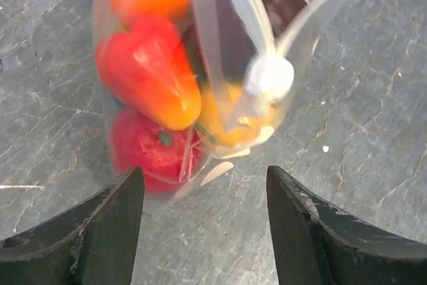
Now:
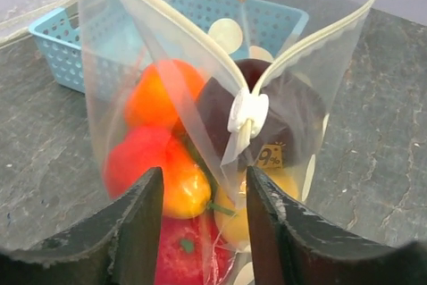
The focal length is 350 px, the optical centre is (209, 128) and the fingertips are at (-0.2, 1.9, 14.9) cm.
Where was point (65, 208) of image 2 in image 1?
[59, 65]
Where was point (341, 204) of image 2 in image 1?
[317, 114]
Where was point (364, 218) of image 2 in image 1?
[333, 130]
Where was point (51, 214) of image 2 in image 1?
[44, 69]
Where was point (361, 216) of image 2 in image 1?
[330, 128]
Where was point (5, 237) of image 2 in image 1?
out of view
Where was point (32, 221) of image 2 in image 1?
[25, 71]
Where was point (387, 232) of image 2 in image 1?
[347, 146]
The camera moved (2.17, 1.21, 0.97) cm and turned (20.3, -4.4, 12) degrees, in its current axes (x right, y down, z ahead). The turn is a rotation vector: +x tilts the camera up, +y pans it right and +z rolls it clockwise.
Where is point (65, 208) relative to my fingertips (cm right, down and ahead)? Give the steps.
Same point in image 1: (59, 65)
Lens distortion: small
With the camera's turn undone = (59, 65) rotated by (-20.3, 4.4, -12) degrees = (91, 219)
Shift in x = 91 - 65 = 26 px
Pixels from centre = 91 - 209 = -118 px
Depth = (focal length · move right - pixels from centre · move ahead) / shift = (350 · 2.17 - (-118) · 0.97) / 26 = (759.5 - (-114.46)) / 26 = 873.96 / 26 = 33.6 cm
Right of the camera = (x - centre x) · depth / focal length = (65 - 209) · 33.6 / 350 = -13.8 cm
Down from the camera = (y - centre y) · depth / focal length = (208 - 128) · 33.6 / 350 = 7.7 cm
From the fingertips = (right, down, depth) - fingertips = (-13.8, 7.7, 33.6) - (-0.2, 1.9, 14.9) = (-13.6, 5.8, 18.7) cm
Between the fingers? no
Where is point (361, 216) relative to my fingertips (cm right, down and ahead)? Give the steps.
Same point in image 1: (330, 128)
Lens distortion: small
With the camera's turn undone = (330, 128) rotated by (-20.3, 4.4, -12) degrees = (379, 227)
Shift in x = 379 - 361 = 18 px
Pixels from centre = 379 - 209 = 170 px
Depth = (focal length · move right - pixels from centre · move ahead) / shift = (350 · 2.17 - 170 · 0.97) / 18 = (759.5 - 164.9) / 18 = 594.6 / 18 = 33.0 cm
Right of the camera = (x - centre x) · depth / focal length = (361 - 209) · 33.0 / 350 = 14.3 cm
Down from the camera = (y - centre y) · depth / focal length = (216 - 128) · 33.0 / 350 = 8.3 cm
From the fingertips = (right, down, depth) - fingertips = (14.3, 8.3, 33.0) - (-0.2, 1.9, 14.9) = (14.5, 6.4, 18.1) cm
Between the fingers? no
